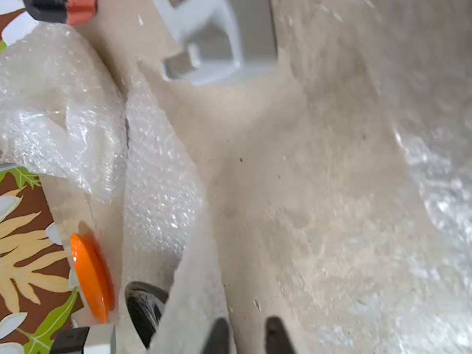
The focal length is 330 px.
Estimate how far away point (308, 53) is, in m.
0.156
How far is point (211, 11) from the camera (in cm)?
15.6
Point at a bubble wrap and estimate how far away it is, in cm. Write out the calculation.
Position in the image: (38, 93)
Opposite edges: (2, 154), (107, 70)
Size in pixels = √((107 − 2)² + (154 − 70)²) = 134 px
Physical size ≈ 13.0 cm
Distance = focal length × physical size / size in pixels = 330 × 13.0 / 134 = 32.0 cm
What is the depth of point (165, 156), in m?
0.290
